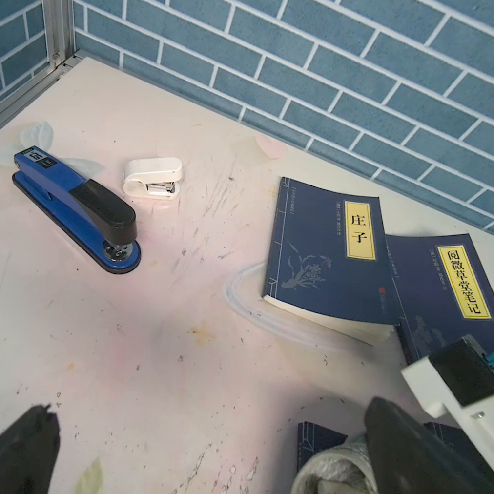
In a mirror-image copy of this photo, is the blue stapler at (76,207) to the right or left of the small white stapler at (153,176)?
right
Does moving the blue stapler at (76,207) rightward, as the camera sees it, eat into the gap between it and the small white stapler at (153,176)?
yes
